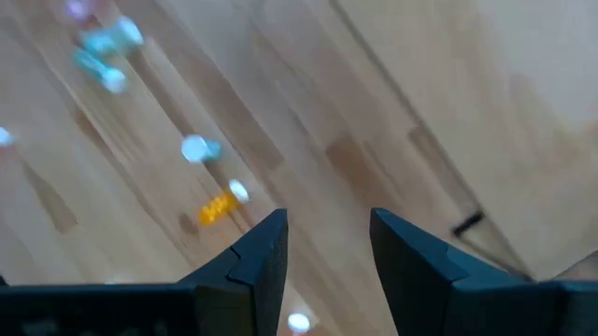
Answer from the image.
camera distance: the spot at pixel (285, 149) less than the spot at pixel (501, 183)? No
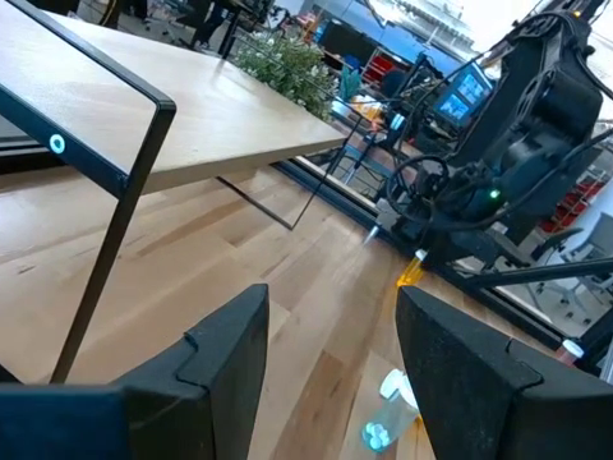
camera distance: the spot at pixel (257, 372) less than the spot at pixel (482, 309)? Yes
